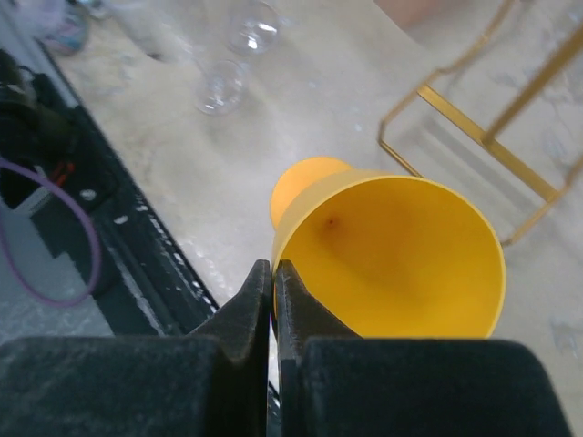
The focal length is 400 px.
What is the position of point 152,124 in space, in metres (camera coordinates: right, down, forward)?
(-0.166, -0.112, 0.466)

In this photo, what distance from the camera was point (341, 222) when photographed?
190mm

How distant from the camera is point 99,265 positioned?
17.33 inches

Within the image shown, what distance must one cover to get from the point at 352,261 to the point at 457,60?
320mm

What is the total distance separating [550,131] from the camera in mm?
384

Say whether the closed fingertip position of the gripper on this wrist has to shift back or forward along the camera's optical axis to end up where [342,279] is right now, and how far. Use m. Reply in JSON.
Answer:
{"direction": "forward", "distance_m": 0.036}

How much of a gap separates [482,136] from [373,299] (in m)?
0.238

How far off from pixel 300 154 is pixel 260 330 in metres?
0.358

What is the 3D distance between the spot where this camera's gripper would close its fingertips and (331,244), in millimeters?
49

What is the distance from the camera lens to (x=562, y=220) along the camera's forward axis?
370mm

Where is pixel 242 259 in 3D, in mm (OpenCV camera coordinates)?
(-52, 43, 420)

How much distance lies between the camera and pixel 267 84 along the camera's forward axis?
1.464 ft

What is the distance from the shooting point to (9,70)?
36.4 cm

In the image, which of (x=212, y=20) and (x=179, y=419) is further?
(x=212, y=20)

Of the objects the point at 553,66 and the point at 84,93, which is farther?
the point at 84,93

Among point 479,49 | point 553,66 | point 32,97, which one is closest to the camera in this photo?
point 553,66

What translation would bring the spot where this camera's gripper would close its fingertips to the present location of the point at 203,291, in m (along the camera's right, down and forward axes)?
(-0.087, 0.061, 0.270)

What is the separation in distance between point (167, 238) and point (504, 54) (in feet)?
1.313

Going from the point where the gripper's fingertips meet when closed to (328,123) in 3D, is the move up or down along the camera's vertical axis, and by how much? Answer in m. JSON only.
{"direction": "up", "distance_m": 0.119}

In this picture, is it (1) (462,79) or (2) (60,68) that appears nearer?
(1) (462,79)

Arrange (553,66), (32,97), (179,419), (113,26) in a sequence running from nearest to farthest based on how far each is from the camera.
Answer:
1. (179,419)
2. (553,66)
3. (32,97)
4. (113,26)

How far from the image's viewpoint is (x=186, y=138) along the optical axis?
45.4cm

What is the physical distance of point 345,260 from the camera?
18.9 cm

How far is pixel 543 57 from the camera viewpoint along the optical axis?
1.300ft

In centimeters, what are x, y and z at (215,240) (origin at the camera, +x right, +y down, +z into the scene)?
(-8.3, 2.4, 42.8)

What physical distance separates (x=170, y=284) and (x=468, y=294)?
34.1cm

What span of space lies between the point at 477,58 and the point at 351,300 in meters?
0.344
